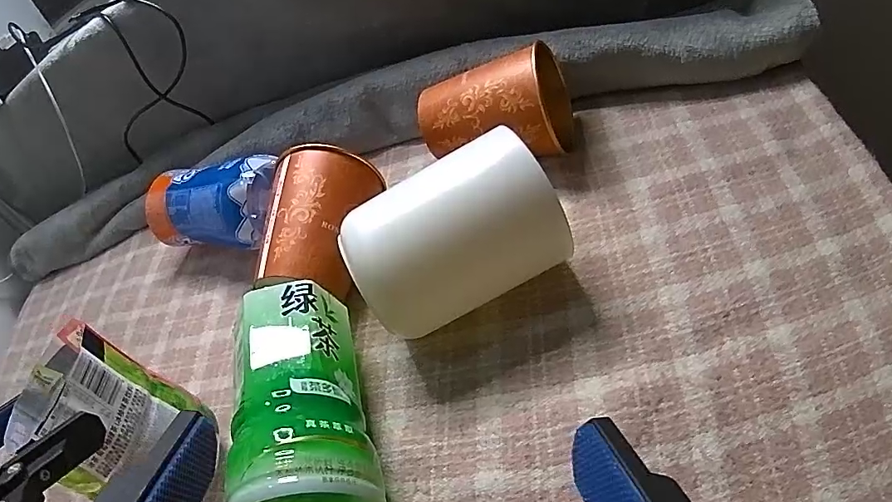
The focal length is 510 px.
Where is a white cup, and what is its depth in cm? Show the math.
Pixel: (477, 224)
Opposite edges: (356, 286), (550, 184)
Size in pixels = √((550 − 356)² + (286 − 184)²) = 219 px
True size ≈ 9.5 cm
Distance from the camera = focal length × true size / size in pixels = 510 × 9.5 / 219 = 22.1 cm
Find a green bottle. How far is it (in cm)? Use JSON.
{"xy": [301, 461], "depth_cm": 17.4}
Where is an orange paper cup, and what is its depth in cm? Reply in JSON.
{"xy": [518, 90], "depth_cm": 26.3}
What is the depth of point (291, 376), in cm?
20.7
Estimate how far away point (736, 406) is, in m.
0.17
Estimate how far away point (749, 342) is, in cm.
18.7
